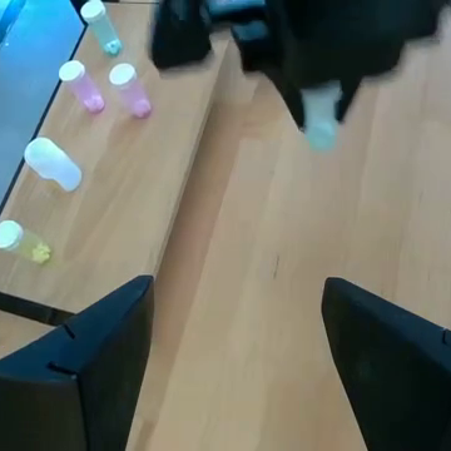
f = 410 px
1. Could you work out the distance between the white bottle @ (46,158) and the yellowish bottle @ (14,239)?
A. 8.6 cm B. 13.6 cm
A. 8.6 cm
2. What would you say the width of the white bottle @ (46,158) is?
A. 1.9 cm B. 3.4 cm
B. 3.4 cm
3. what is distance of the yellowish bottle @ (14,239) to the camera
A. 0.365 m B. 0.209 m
A. 0.365 m
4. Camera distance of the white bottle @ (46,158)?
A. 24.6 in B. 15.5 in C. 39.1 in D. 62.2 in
B. 15.5 in
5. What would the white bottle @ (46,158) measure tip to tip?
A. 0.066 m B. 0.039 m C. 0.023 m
A. 0.066 m
